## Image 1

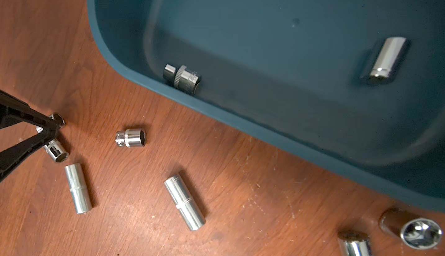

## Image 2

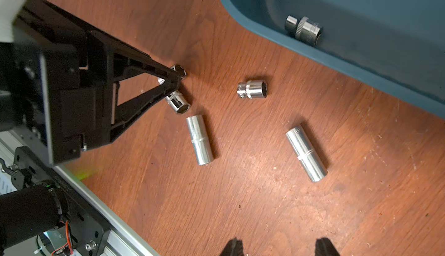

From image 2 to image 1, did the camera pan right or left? right
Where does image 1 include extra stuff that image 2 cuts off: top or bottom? top
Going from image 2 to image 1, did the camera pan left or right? right
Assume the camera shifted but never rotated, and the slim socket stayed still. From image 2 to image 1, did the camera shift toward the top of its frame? yes
